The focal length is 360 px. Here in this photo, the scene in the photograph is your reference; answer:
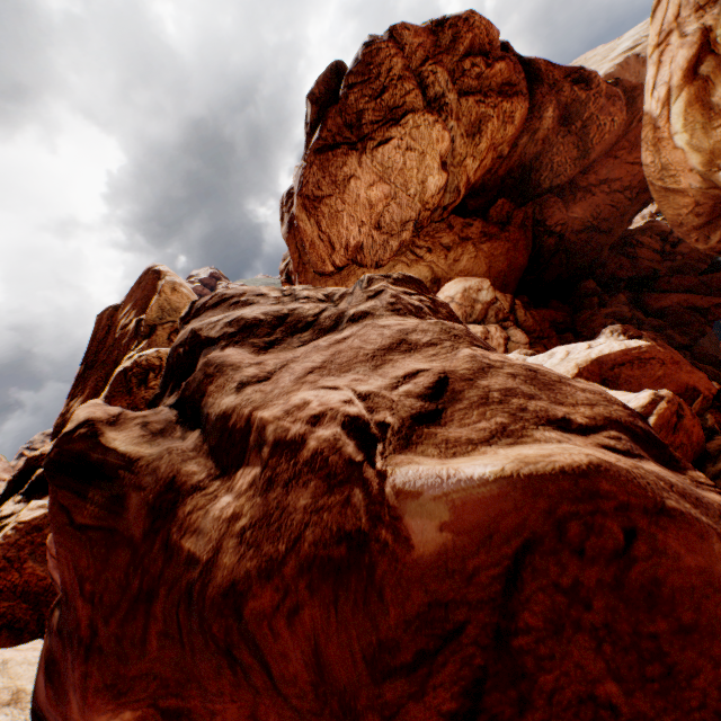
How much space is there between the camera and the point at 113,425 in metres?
9.63

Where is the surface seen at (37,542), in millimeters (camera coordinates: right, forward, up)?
(-13514, 15094, -7618)

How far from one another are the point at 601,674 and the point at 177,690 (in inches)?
282

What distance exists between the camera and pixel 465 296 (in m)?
26.4

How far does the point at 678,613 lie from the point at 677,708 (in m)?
1.31

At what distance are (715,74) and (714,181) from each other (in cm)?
400

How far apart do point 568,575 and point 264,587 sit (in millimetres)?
4190

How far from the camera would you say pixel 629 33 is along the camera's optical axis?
3541 centimetres

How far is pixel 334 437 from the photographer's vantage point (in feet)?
19.6

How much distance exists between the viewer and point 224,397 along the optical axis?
27.9 feet

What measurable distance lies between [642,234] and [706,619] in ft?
176

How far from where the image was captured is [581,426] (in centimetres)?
651

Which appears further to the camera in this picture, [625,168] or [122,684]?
[625,168]

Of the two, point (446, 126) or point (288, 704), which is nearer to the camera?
point (288, 704)

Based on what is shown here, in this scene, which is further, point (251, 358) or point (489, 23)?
point (489, 23)

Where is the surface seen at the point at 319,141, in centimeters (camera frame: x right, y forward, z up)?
(-337, 2953, 1795)

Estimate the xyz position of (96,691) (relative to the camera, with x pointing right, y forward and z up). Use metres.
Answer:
(-5.29, 7.22, -6.62)

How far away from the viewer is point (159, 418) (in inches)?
399

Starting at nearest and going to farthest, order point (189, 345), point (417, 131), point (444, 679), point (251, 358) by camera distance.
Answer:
point (444, 679) → point (251, 358) → point (189, 345) → point (417, 131)

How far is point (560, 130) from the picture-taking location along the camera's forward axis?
96.9 feet

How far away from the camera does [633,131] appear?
104 ft

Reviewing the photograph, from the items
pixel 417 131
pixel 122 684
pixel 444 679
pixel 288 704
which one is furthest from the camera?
pixel 417 131

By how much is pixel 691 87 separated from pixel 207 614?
24.3 metres
